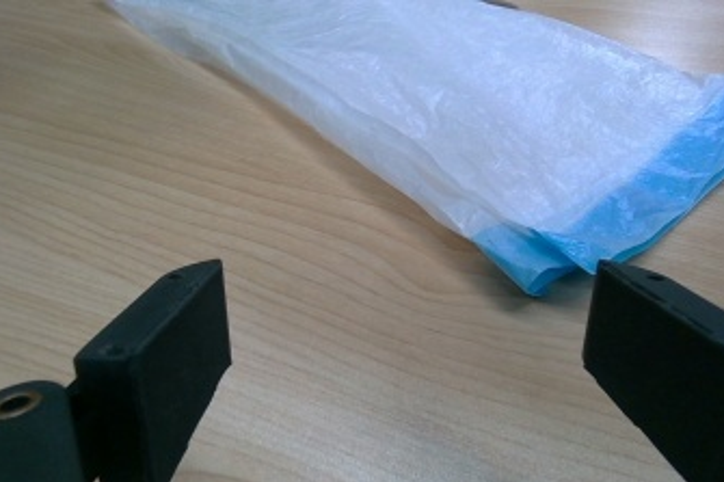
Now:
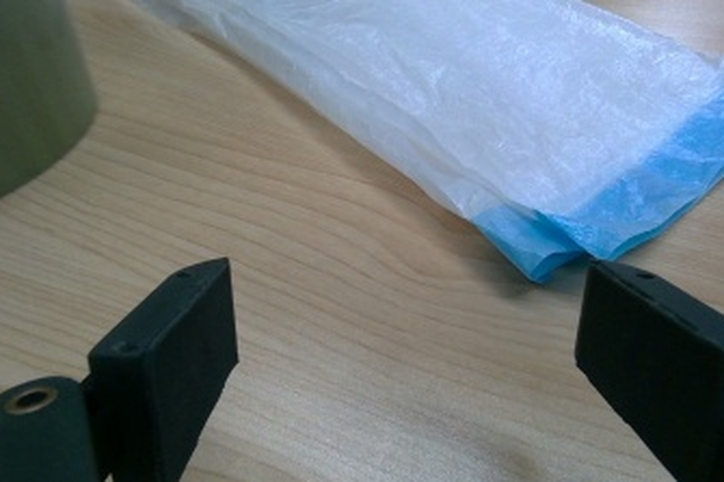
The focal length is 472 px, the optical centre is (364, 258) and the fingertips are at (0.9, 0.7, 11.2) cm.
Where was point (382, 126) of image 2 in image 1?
[385, 150]
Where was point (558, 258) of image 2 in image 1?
[553, 272]
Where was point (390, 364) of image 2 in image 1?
[398, 375]
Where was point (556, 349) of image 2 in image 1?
[554, 358]
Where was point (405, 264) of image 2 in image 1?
[409, 281]
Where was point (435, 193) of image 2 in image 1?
[437, 213]
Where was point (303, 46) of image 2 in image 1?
[308, 75]
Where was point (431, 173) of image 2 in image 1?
[432, 195]
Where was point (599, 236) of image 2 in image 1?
[591, 251]
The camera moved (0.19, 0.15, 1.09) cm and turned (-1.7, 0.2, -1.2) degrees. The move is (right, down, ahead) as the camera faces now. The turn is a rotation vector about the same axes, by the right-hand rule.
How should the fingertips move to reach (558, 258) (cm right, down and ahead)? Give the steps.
Match in image 1: (553, 272)
Lens distortion: small
Without the rotation = (553, 272) rotated by (1.7, -0.2, 1.2) degrees = (551, 262)
Shift in x = 551 - 558 = -7 px, too small to triangulate
Estimated depth: about 15.2 cm
Right of the camera = (x - centre x) * depth / focal length = (558 - 364) * 15.2 / 472 = 6.2 cm
Down from the camera = (y - centre y) * depth / focal length = (258 - 258) * 15.2 / 472 = 0.0 cm
From the fingertips = (right, down, depth) - fingertips = (6.2, 0.0, 15.2) - (0.9, 0.7, 11.2) = (5.3, -0.7, 4.0) cm
Between the fingers? no
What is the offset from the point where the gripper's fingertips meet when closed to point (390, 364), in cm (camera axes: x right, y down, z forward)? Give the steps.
Match in image 1: (398, 375)
Lens distortion: small
Without the rotation = (398, 375) rotated by (1.7, -0.2, 1.2) degrees = (394, 361)
Shift in x = 394 - 390 = 4 px, too small to triangulate
Estimated depth: about 13.9 cm
Right of the camera = (x - centre x) * depth / focal length = (390 - 364) * 13.9 / 472 = 0.8 cm
Down from the camera = (y - centre y) * depth / focal length = (364 - 258) * 13.9 / 472 = 3.1 cm
From the fingertips = (right, down, depth) - fingertips = (0.8, 3.1, 13.9) - (0.9, 0.7, 11.2) = (-0.1, 2.4, 2.7) cm
Between the fingers? no
